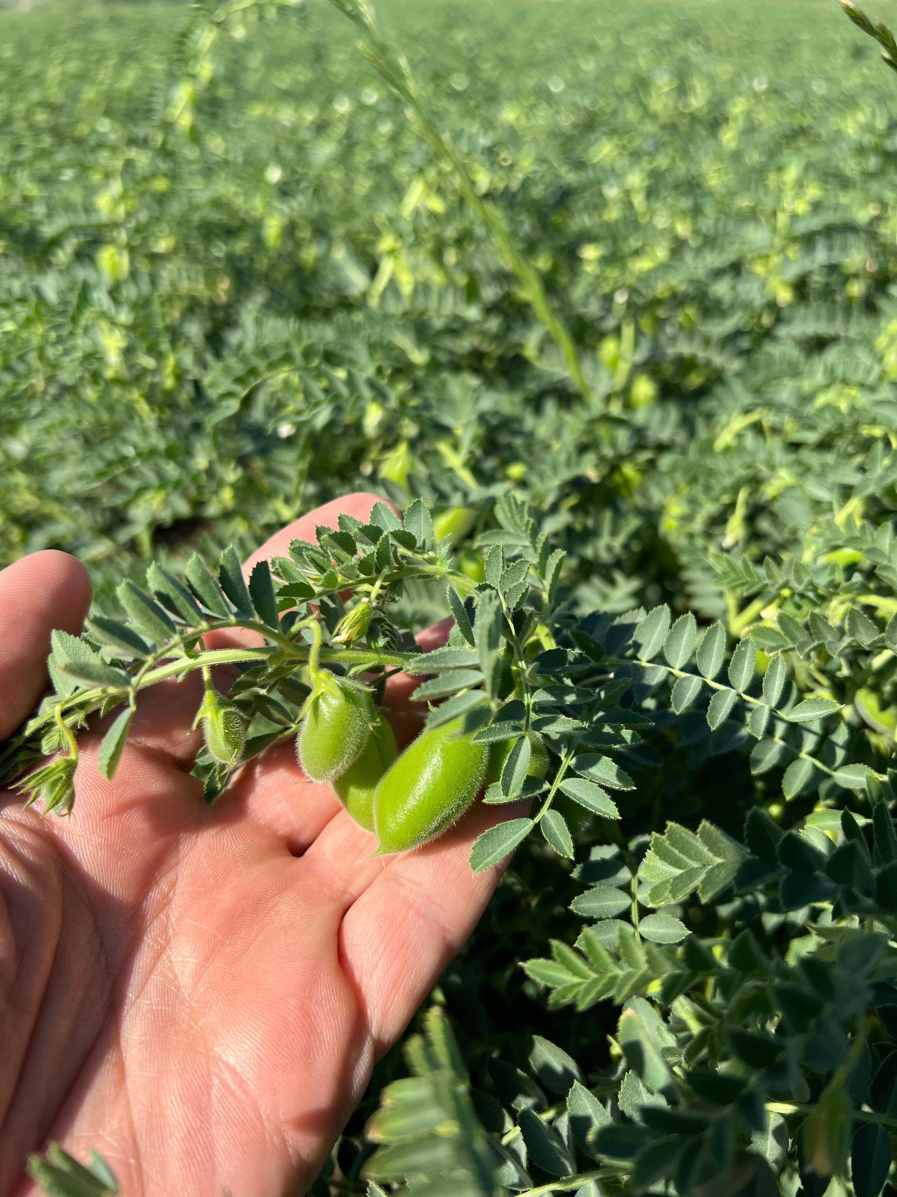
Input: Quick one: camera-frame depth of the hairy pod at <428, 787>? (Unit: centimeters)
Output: ~20.3 cm
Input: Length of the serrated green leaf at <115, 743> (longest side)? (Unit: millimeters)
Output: ~11 mm
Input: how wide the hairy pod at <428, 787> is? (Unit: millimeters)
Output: ~14 mm
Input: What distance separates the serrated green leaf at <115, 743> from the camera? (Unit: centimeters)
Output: ~18.3 cm
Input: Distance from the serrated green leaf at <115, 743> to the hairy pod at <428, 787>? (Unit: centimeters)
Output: ~5.2 cm
